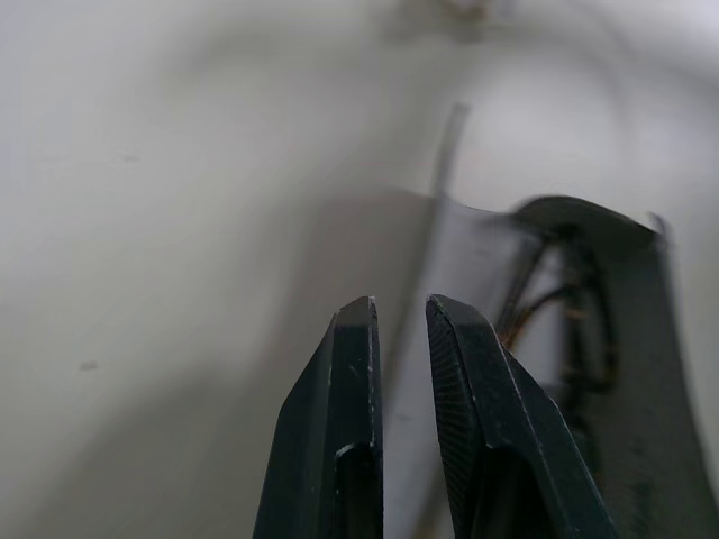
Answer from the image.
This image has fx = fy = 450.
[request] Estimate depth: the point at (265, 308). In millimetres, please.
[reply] 140 millimetres.
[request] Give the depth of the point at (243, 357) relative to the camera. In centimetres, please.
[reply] 13.2 centimetres.
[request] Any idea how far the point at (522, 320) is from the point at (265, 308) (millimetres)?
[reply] 92 millimetres.
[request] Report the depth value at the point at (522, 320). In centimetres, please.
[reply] 16.2 centimetres.
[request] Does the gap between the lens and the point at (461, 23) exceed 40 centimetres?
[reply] No.
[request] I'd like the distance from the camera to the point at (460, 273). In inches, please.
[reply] 6.4 inches.
